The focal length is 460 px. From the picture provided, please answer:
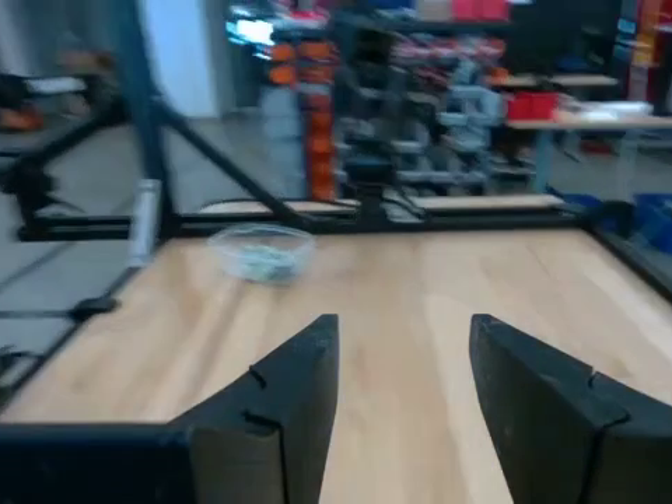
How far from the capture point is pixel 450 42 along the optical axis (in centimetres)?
203.9

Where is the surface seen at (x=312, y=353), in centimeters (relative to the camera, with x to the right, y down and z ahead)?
(-0.4, 1.8, 8.2)

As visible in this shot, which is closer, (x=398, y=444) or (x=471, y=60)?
(x=398, y=444)

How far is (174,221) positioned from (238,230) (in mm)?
165

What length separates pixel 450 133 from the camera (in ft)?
7.309

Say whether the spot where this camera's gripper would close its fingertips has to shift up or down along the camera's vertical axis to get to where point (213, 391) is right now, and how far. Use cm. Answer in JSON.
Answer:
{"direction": "down", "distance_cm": 11.6}

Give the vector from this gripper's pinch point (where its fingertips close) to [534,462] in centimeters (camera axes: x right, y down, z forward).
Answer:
(1.7, 1.6, -3.5)

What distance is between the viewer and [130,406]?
1.413 feet

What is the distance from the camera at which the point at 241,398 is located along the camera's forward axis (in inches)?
2.56

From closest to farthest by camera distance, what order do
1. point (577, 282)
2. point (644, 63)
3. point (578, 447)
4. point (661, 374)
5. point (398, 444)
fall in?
point (578, 447)
point (398, 444)
point (661, 374)
point (577, 282)
point (644, 63)

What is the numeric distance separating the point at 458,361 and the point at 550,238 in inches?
14.74

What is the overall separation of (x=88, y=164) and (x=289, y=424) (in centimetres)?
444.2

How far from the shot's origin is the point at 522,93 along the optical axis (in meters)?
2.130

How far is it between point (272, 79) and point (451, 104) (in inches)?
42.18

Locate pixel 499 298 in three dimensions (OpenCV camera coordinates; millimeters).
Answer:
(207, 59, 564)

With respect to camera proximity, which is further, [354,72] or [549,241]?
[549,241]

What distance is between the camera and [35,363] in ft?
1.624

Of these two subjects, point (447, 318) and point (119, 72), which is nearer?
point (447, 318)

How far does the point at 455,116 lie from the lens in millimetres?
2158

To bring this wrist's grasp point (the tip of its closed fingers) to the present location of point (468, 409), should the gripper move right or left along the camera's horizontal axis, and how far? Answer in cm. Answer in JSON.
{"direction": "right", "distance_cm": 10.3}

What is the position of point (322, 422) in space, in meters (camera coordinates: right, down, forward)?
(-0.002, 0.032, 0.084)

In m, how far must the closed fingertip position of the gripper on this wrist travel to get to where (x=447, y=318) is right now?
0.443

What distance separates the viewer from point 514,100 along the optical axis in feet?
6.998

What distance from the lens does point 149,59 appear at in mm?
699

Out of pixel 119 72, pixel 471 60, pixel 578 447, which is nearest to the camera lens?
pixel 578 447

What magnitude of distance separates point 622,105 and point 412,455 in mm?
2522

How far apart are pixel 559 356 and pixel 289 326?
47.3 cm
